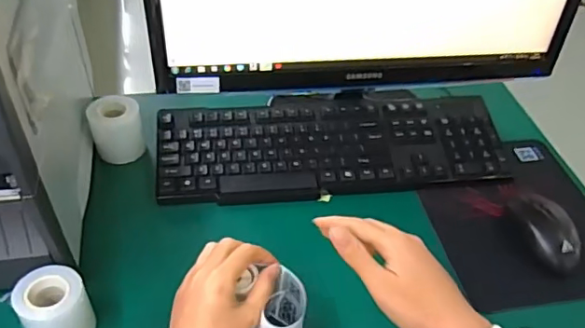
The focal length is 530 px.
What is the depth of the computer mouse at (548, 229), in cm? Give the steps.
Edges: (520, 192), (571, 272)
Physical size ≈ 10.9 cm
Size in the image = √((571 − 520)² + (272 − 192)²) = 95 px
Distance = focal length × physical size ÷ size in the image = 530 × 10.9 ÷ 95 = 60.8 cm
